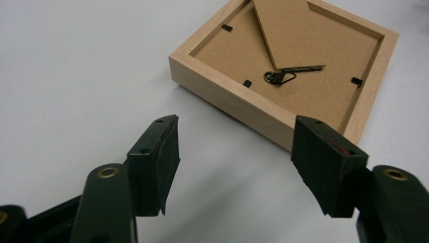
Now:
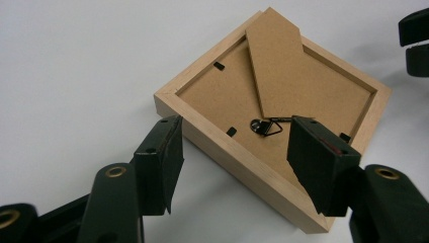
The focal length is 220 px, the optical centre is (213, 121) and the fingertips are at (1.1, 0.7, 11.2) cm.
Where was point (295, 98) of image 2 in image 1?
[305, 49]
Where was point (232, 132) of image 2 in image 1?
[248, 84]
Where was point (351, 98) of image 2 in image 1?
[359, 46]
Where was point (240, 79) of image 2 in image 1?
[249, 38]
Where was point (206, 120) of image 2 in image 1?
[222, 75]
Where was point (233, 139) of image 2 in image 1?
[250, 89]
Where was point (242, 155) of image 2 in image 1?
[260, 102]
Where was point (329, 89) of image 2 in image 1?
[336, 40]
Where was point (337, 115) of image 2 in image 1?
[347, 62]
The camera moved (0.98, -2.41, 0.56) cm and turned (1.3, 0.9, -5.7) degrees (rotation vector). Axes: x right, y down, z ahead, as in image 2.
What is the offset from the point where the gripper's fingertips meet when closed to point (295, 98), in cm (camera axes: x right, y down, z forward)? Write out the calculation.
Same point in image 1: (305, 49)
Lens distortion: small
Corrected for the turn = (305, 49) rotated by (-1.3, -0.9, 5.7) degrees = (307, 64)
Parallax in y = 64 - 98 = -34 px
Pixels from centre = 64 - 121 = -57 px
Depth = (focal length * move down - pixels from centre * move ahead) / parallax = (220 * (-2.41) - (-57) * 0.56) / (-34) = (-530.2 - (-31.92)) / (-34) = -498.28 / (-34) = 14.7 cm
Right of the camera = (x - centre x) * depth / focal length = (295 - 213) * 14.7 / 220 = 5.5 cm
Down from the camera = (y - centre y) * depth / focal length = (98 - 121) * 14.7 / 220 = -1.5 cm
From the fingertips = (right, down, depth) - fingertips = (5.5, -1.5, 14.7) - (1.1, 0.7, 11.2) = (4.4, -2.2, 3.5) cm
Would closing now pinch that exact spot? no
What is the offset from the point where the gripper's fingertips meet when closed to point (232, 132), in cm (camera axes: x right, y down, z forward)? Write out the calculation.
Same point in image 1: (248, 84)
Lens distortion: small
Corrected for the turn = (248, 84) rotated by (-1.3, -0.9, 5.7) degrees = (248, 93)
Parallax in y = 93 - 132 = -39 px
Pixels from centre = 93 - 121 = -28 px
Depth = (focal length * move down - pixels from centre * move ahead) / parallax = (220 * (-2.41) - (-28) * 0.56) / (-39) = (-530.2 - (-15.68)) / (-39) = -514.52 / (-39) = 13.2 cm
Right of the camera = (x - centre x) * depth / focal length = (232 - 213) * 13.2 / 220 = 1.1 cm
Down from the camera = (y - centre y) * depth / focal length = (132 - 121) * 13.2 / 220 = 0.7 cm
From the fingertips = (right, down, depth) - fingertips = (1.1, 0.7, 13.2) - (1.1, 0.7, 11.2) = (0.0, 0.0, 2.0) cm
Would closing now pinch that exact spot? no
